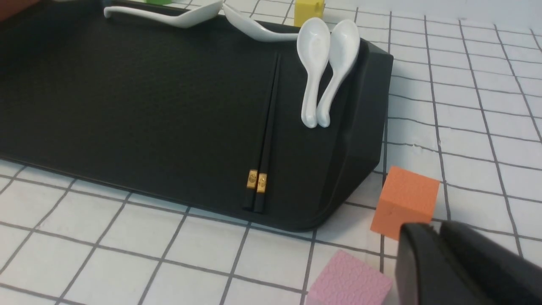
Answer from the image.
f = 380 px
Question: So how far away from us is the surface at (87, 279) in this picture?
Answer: The surface at (87, 279) has a depth from the camera of 24.6 cm.

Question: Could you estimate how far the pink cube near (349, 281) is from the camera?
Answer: Along the camera's viewing axis, the pink cube near (349, 281) is 21.1 cm out.

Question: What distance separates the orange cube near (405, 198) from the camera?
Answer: The camera is separated from the orange cube near (405, 198) by 24.8 cm.

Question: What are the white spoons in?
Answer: the black tray

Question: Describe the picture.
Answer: A black tray holding white spoons and a pair of dark sticks sits on a white surface with a grid of lines, with colored blocks around it and part of a dark gripper at the lower right.

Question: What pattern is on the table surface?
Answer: a grid of dark lines

